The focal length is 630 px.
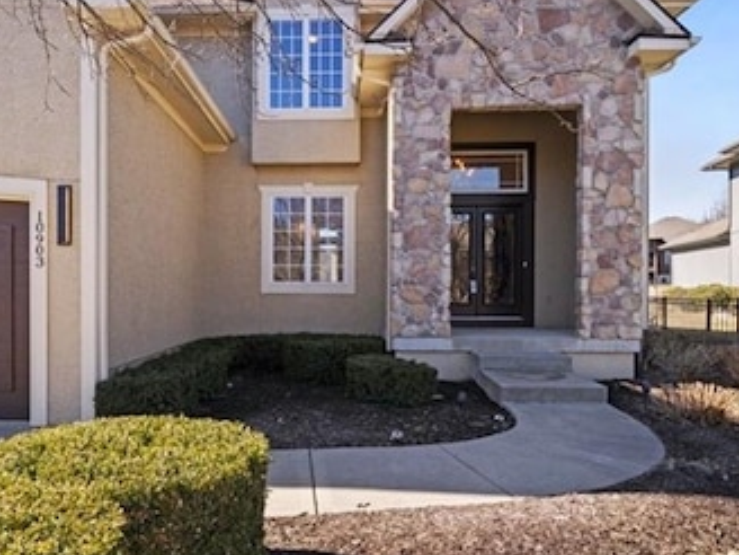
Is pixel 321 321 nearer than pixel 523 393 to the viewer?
No

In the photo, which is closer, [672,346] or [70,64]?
[70,64]

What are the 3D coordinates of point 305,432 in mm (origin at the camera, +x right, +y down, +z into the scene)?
(-737, 1712, 6942)

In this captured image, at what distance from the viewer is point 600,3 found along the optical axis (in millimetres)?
9549

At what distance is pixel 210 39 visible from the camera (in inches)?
429

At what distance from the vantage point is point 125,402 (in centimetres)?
654

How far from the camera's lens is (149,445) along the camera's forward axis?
3127 millimetres

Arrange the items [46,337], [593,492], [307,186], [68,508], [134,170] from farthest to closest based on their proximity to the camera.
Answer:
[307,186] > [134,170] > [46,337] > [593,492] > [68,508]

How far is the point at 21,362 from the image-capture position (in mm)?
6831

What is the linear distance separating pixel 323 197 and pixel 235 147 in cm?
191

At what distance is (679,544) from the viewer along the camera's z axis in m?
4.09

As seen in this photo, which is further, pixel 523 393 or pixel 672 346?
pixel 672 346

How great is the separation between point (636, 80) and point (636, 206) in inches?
70.8

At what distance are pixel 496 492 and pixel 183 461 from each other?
9.86ft

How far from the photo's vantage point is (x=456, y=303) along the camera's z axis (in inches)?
482

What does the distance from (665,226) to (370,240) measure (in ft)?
158

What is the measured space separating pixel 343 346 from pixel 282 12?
20.4 ft

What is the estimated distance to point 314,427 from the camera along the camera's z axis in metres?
7.14

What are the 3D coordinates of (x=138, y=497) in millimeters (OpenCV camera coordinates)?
(-920, 871, 2414)

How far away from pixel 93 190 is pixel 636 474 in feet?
20.2

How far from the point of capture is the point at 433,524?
4.21 m

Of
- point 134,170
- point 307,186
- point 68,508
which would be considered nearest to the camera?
point 68,508

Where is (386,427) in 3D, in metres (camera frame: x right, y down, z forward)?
(0.16, 1.69, 7.16)
